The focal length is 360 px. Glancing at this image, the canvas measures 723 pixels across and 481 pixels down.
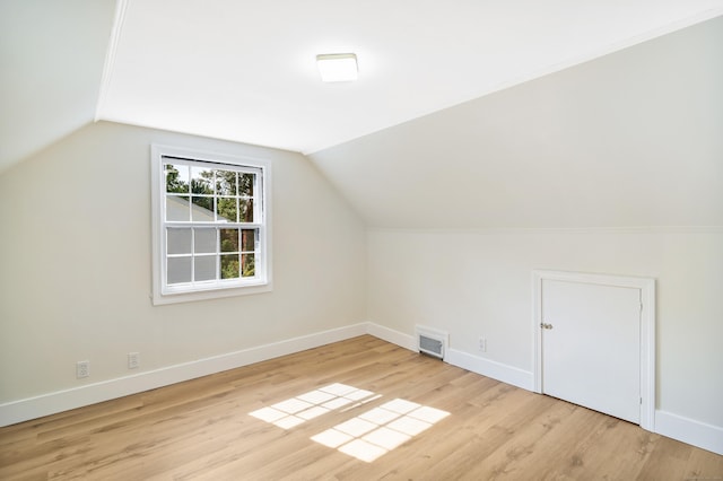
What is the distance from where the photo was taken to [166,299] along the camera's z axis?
10.5 ft

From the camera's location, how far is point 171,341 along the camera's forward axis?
3236mm

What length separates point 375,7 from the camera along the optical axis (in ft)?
4.87

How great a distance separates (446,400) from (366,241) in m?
2.34

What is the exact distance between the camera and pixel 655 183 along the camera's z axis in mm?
2176

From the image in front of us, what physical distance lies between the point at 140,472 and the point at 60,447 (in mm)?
695

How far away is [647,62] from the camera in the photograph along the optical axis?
1.71 m

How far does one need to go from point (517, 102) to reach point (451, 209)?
136 cm

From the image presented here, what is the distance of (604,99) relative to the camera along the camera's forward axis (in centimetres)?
193

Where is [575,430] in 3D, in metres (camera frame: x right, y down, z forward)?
(1.46, 1.30, 2.45)

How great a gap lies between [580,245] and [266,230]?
290 centimetres

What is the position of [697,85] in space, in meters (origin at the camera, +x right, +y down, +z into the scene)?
(1.58, -0.73, 1.69)

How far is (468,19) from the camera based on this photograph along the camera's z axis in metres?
1.56

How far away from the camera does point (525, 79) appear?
6.70 feet

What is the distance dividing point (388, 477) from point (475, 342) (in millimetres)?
1809

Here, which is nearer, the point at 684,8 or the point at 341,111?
the point at 684,8

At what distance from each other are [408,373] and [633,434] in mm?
1730

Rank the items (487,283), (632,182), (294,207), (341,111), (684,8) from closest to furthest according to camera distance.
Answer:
1. (684,8)
2. (632,182)
3. (341,111)
4. (487,283)
5. (294,207)

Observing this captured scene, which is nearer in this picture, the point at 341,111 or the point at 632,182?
the point at 632,182

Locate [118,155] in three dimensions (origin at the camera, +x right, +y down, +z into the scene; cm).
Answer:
(-201, -70, 297)

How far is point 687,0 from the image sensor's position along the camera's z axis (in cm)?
142

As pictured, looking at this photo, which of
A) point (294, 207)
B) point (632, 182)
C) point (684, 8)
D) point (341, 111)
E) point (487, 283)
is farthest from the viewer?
point (294, 207)

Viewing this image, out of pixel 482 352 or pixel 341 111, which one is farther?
pixel 482 352
